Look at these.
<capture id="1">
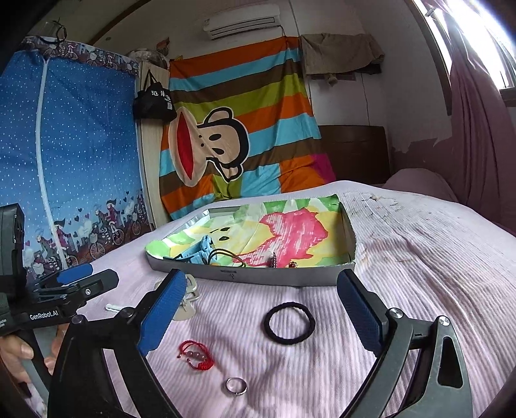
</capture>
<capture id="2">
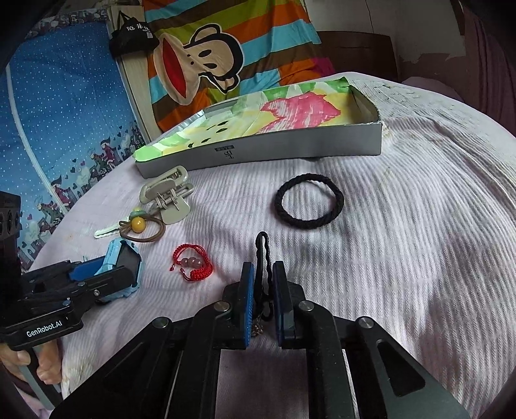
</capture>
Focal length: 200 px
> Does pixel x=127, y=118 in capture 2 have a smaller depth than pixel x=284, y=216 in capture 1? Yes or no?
no
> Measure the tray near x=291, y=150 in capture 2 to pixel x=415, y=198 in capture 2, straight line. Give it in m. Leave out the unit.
0.122
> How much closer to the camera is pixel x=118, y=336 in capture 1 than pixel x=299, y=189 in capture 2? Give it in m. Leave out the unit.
0.110
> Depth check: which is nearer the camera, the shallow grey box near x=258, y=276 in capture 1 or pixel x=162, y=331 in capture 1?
pixel x=162, y=331 in capture 1
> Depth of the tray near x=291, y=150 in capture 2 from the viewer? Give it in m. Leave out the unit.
0.184
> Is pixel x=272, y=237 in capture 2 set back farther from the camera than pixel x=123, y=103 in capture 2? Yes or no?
no
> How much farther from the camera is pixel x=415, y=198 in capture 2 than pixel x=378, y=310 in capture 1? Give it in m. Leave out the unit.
0.043
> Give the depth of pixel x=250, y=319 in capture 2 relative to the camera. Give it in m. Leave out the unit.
0.072
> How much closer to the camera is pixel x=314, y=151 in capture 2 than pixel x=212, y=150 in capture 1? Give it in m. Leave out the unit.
1.262
